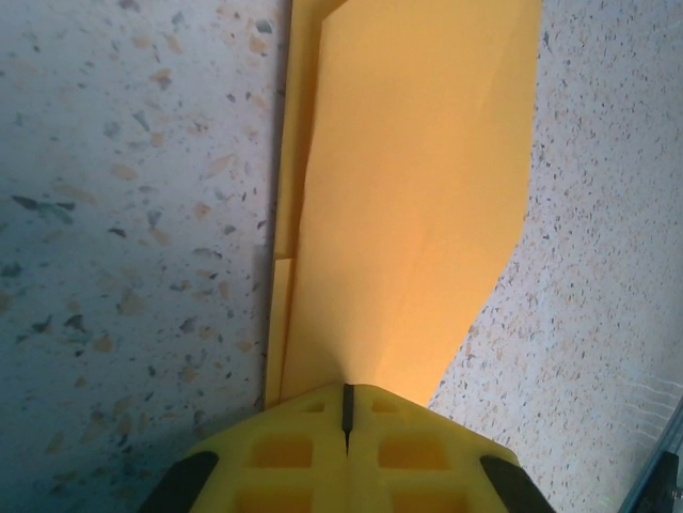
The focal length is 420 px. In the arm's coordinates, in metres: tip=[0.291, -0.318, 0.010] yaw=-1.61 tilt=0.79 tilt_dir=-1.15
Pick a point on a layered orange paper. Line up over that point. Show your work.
Layered orange paper: at (407, 138)
Going straight down, the gripper lands at: (337, 403)
Error right in the image ≈ 0.020 m
Error up in the image ≈ 0.061 m
Image right, in the arm's axes = (cos(yaw), sin(yaw)) = (cos(-1.61), sin(-1.61)) = (-0.039, -0.999)
Image up, in the arm's axes = (-sin(yaw), cos(yaw)) = (0.999, -0.039)
Move = error right × image right + error up × image up = 0.020 × (-0.039, -0.999) + 0.061 × (0.999, -0.039) = (0.060, -0.022) m
New position = tip + move = (0.291, -0.318) + (0.060, -0.022) = (0.351, -0.340) m
Distance to move = √(0.060² + (-0.022)²) = 0.064 m
Lined up before moving (within 0.02 m)? 0.064 ≥ 0.02, so no
